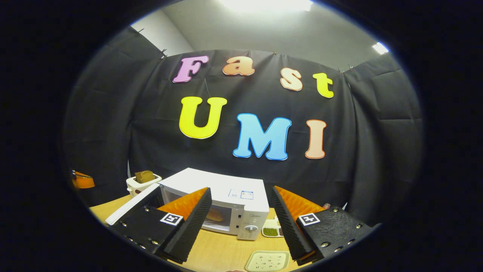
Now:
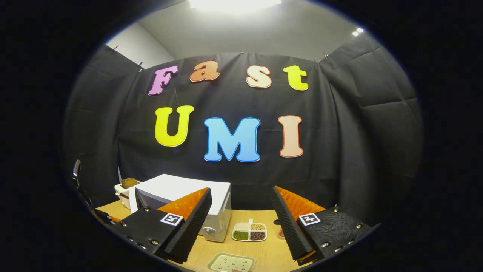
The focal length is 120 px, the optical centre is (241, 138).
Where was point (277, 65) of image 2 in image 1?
[307, 71]
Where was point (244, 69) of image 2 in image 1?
[278, 70]
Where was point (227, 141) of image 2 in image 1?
[258, 138]
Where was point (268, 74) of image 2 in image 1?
[299, 77]
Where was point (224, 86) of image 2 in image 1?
[258, 83]
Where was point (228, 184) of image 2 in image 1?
[261, 181]
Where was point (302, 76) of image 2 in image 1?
[328, 84]
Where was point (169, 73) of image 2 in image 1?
[198, 62]
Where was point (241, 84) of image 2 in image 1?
[275, 84]
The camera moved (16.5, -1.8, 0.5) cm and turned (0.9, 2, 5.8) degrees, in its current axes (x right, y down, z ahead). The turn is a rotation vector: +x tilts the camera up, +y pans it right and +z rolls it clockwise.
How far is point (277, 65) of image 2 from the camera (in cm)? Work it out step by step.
Match in image 1: (307, 71)
Lens distortion: too large to triangulate
Depth by eye: about 73.4 cm
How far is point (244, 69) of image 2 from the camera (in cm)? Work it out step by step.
Match in image 1: (278, 70)
Lens distortion: too large to triangulate
Depth by eye: about 73.9 cm
